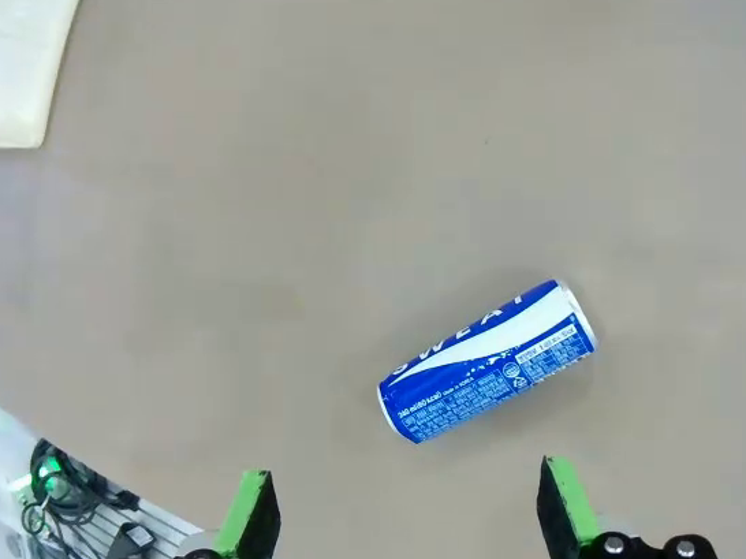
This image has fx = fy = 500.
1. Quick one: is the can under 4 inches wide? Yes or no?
yes
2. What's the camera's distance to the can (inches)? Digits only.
10.1
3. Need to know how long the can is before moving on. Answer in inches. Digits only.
5.0
